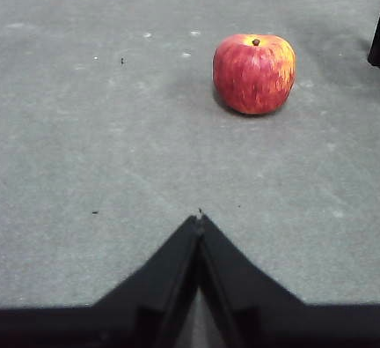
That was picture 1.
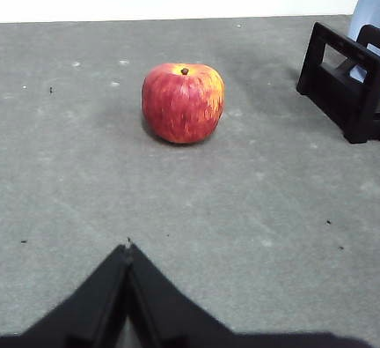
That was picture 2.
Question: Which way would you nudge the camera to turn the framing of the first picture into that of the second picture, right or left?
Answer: right

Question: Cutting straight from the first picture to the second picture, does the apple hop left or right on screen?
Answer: left

